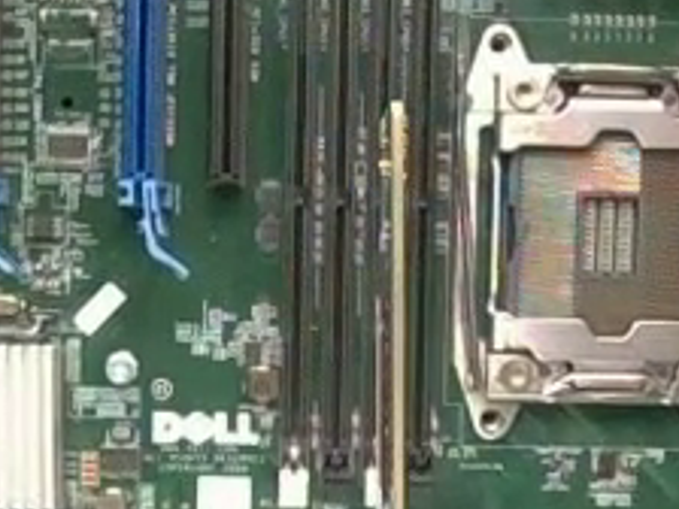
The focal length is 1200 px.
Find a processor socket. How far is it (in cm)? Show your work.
Location: (607, 201)
Opposite edges: (603, 400), (610, 67)
Span in pixels = sqrt((610 - 603)^2 + (400 - 67)^2) = 333 px
Real span: about 8.3 cm
Depth = focal length * real span / span in pixels = 1200 * 8.3 / 333 = 29.9 cm
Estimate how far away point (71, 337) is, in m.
0.30
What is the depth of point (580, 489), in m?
0.31
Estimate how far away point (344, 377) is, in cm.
29.9
